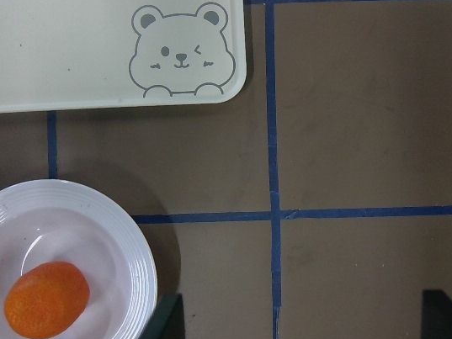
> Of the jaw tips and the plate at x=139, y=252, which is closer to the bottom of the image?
The jaw tips are closer to the bottom edge than the plate at x=139, y=252.
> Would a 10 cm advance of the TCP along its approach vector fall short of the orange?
Yes.
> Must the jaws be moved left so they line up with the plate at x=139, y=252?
Yes.
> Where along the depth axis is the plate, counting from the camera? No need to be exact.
It's 41 cm away.
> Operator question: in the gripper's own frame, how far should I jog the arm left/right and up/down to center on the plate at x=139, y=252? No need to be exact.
You'd move 15 cm to the left and 7 cm down.
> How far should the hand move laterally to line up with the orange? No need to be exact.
Maybe 23 cm to the left.
